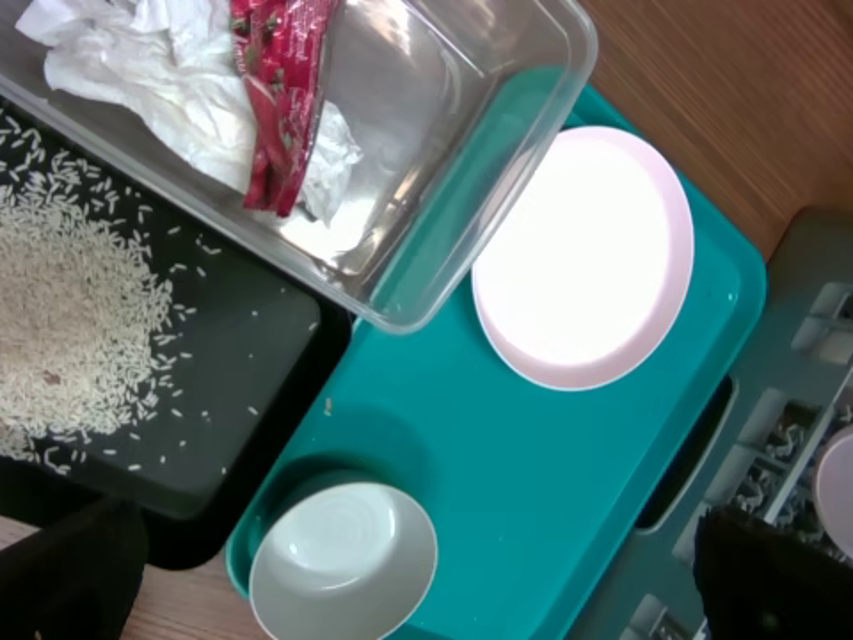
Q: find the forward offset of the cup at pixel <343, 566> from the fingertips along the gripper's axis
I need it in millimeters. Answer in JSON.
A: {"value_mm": 221}
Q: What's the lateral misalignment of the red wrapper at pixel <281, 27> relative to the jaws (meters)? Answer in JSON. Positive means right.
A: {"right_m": -0.070}
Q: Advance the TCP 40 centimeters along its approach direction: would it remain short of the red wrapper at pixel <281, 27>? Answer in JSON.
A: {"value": false}
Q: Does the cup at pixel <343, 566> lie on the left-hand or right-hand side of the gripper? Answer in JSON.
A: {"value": "left"}
